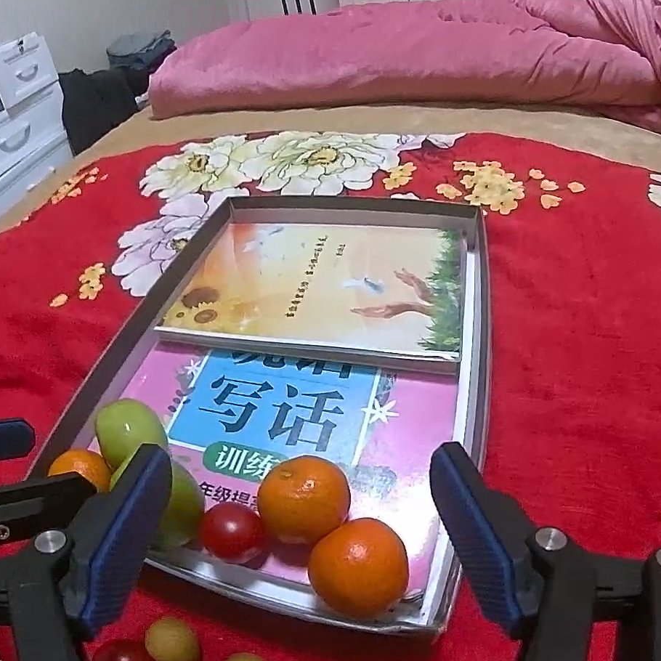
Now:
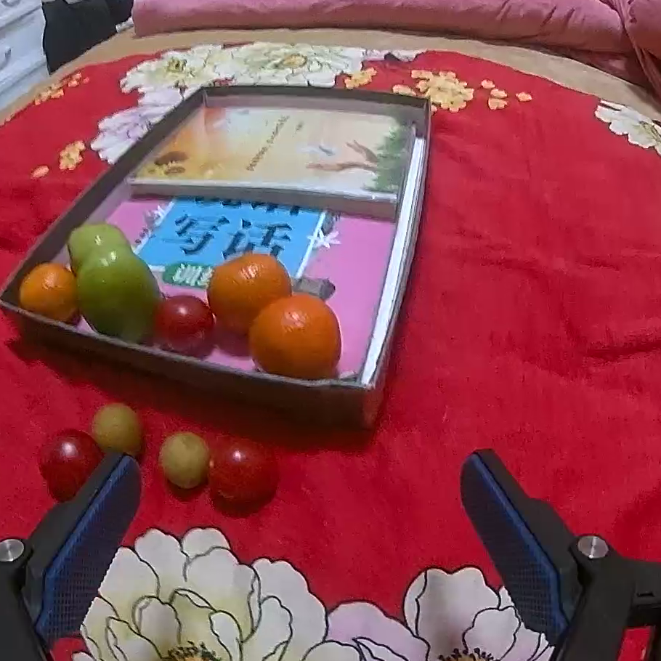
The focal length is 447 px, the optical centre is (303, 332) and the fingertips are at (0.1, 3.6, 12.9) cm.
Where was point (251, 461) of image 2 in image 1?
out of view
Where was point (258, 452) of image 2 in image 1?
out of view
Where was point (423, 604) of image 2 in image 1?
out of view
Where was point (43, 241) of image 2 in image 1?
[67, 412]
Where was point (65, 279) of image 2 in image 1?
[96, 468]
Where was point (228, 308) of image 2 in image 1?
[282, 527]
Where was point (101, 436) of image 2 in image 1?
[157, 653]
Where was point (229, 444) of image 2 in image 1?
out of view
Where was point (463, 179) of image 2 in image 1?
[526, 313]
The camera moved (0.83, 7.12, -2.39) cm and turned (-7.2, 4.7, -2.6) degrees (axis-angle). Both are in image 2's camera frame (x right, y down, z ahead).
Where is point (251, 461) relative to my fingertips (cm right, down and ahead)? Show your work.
In image 1: out of view, so can't triangulate
Estimated depth ≈ 17.2 cm
Right of the camera ≈ -2.1 cm
Down from the camera ≈ 5.2 cm
From the fingertips = (right, down, depth) − fingertips = (-2.1, 5.2, 17.2) − (0.1, 3.6, 12.9) = (-2.2, 1.6, 4.3) cm
Would the fingertips close on that exact spot? no
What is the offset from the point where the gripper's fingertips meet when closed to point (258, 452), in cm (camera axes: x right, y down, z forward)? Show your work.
In image 1: out of view, so can't triangulate
Estimated depth ≈ 17.5 cm
Right of the camera = (x − centre x) × depth ÷ focal length = (258 − 303) × 17.5 ÷ 447 = -1.8 cm
Down from the camera = (y − centre y) × depth ÷ focal length = (452 − 332) × 17.5 ÷ 447 = 4.7 cm
From the fingertips = (right, down, depth) − fingertips = (-1.8, 4.7, 17.5) − (0.1, 3.6, 12.9) = (-1.9, 1.1, 4.6) cm
Would the fingertips close on that exact spot? no
